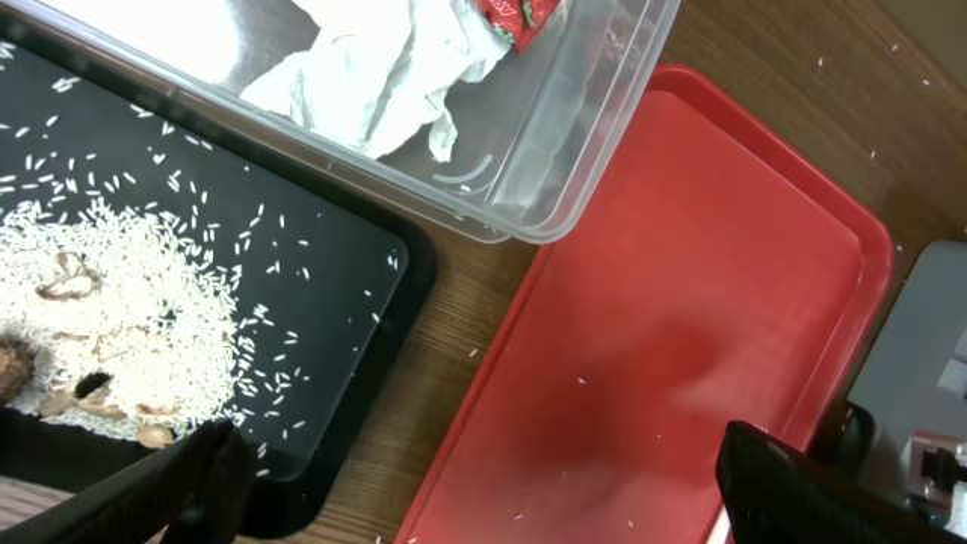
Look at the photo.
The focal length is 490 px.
Prompt: Is the black tray @ (62, 458) less than 100 mm from the gripper's fingertips? Reply YES or NO.
Response: NO

